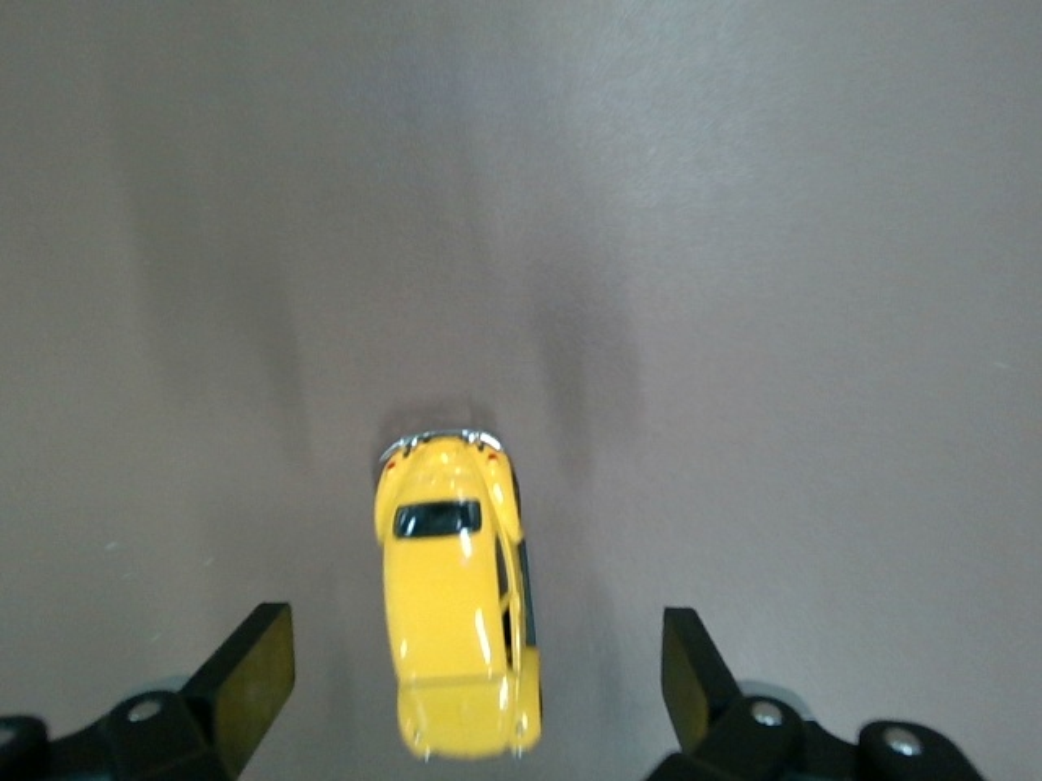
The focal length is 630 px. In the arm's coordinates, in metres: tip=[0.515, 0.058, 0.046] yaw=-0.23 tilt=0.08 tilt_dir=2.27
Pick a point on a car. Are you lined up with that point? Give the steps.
Car: at (446, 508)
Going straight down, the gripper lands at: (491, 593)
Offset right in the picture ≈ -0.013 m
Offset up in the picture ≈ 0.025 m
Picture right, in the arm's axes = (cos(yaw), sin(yaw)) = (cos(-0.23), sin(-0.23)) = (0.974, -0.228)
Picture up, in the arm's axes = (-sin(yaw), cos(yaw)) = (0.228, 0.974)
Move = offset right * picture right + offset up * picture up = -0.013 * (0.974, -0.228) + 0.025 * (0.228, 0.974) = (-0.007, 0.027) m
Goal = tip + move = (0.515, 0.058) + (-0.007, 0.027) = (0.508, 0.085) m
Length of the move = sqrt((-0.007)^2 + 0.027^2) = 0.028 m
Lined up (within 0.02 m)? 0.028 >= 0.02, so no
